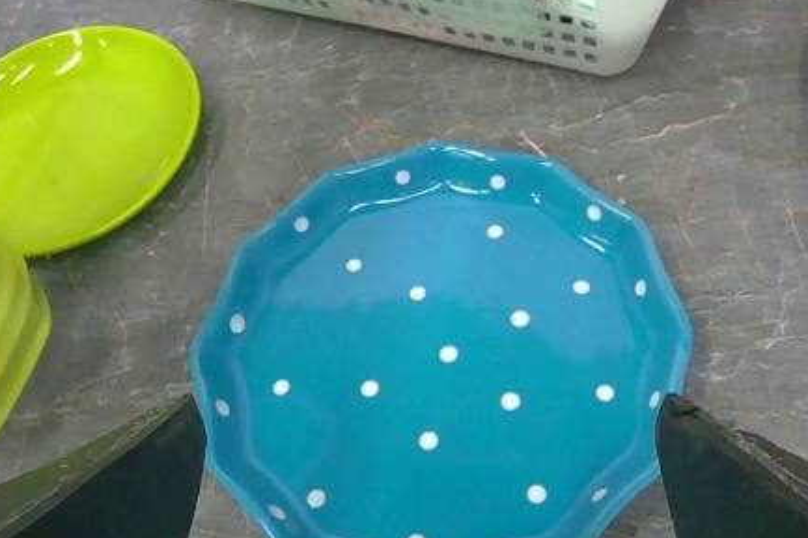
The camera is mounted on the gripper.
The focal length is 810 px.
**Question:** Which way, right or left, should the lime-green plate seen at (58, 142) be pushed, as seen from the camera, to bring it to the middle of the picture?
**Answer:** Right

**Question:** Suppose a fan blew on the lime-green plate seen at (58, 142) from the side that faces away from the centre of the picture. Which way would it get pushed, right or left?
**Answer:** Right

